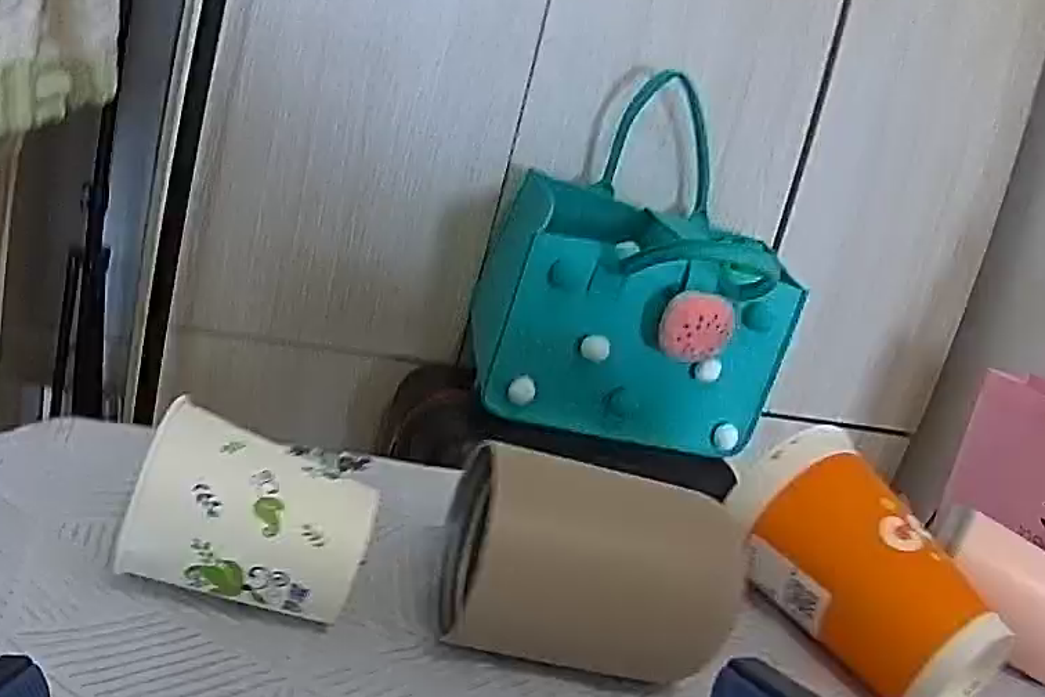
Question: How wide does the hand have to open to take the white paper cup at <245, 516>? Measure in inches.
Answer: 3 in.

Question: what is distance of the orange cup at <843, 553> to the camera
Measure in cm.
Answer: 41 cm.

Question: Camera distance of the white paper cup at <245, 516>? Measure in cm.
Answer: 34 cm.

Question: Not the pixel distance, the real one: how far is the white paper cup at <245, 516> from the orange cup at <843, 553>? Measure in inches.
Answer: 10 in.

